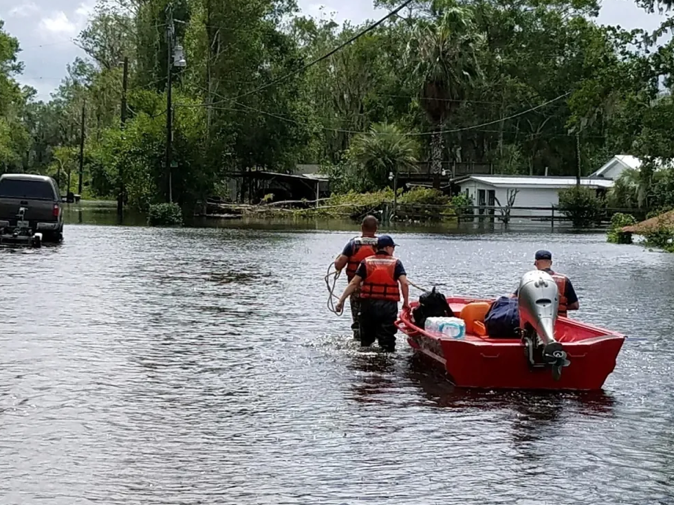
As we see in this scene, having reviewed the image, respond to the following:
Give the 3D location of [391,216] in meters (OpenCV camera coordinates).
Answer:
(3.30, -2.17, 70.67)

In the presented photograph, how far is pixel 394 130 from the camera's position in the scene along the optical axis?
7915 centimetres

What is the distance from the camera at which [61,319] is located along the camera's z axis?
17200mm

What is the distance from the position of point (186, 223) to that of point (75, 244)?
22.4 m

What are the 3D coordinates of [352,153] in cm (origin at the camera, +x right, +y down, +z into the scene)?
(105, -673, 7928)

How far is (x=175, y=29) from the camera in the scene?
3084 inches

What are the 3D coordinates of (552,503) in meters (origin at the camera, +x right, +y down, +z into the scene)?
(1.47, 1.72, 8.04)

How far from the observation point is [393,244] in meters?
14.3

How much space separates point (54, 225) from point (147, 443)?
83.5 ft

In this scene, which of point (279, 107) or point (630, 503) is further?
point (279, 107)

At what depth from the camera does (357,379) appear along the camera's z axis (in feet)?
42.3

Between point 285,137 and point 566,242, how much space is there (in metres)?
33.2

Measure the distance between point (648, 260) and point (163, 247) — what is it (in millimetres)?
15224

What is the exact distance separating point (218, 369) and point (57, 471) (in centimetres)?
504

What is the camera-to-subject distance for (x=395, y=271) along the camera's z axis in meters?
14.1

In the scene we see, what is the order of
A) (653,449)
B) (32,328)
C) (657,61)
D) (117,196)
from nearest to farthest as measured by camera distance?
1. (653,449)
2. (32,328)
3. (657,61)
4. (117,196)

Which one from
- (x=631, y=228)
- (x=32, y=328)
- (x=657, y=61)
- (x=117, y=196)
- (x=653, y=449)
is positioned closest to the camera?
(x=653, y=449)

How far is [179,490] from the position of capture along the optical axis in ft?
26.5

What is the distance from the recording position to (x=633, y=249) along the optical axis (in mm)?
44085

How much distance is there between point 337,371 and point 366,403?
6.33 feet

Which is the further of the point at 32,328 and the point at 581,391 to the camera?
the point at 32,328

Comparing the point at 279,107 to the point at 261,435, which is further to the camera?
the point at 279,107

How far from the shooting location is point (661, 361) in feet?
49.5
